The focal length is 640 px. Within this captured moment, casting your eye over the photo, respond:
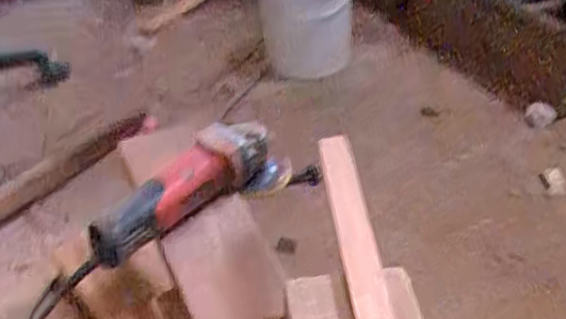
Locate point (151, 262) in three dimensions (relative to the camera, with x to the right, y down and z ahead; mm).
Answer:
(-163, 128, 789)

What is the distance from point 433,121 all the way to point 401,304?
23.97 inches

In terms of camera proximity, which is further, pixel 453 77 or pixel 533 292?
pixel 453 77

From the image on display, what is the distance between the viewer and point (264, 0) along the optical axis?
1078 mm

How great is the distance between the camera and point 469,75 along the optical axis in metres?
1.14

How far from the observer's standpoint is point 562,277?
0.90 metres

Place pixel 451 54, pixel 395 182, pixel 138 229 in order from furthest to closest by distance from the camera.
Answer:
pixel 451 54 → pixel 395 182 → pixel 138 229

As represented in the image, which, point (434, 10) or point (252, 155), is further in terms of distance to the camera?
point (434, 10)

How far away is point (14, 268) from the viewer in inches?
40.07

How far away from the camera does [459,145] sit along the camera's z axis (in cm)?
111.3

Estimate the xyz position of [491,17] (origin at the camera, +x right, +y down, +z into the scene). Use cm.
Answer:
(35.2, -23.9, 109.8)

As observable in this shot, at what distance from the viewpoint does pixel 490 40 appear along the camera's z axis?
43.86 inches

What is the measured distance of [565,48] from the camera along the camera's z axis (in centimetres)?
108.8

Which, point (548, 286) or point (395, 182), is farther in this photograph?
point (395, 182)

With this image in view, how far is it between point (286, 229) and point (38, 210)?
0.41 m

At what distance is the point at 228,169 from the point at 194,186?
0.05m

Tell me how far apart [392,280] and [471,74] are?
652 millimetres

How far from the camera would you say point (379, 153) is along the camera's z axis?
1.05 meters

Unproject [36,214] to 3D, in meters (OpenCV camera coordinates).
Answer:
(-0.404, 0.091, 1.038)

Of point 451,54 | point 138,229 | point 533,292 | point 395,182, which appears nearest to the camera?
point 138,229

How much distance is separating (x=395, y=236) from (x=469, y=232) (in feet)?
0.37

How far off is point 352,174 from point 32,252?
58.8cm

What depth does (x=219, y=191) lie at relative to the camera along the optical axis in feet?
2.55
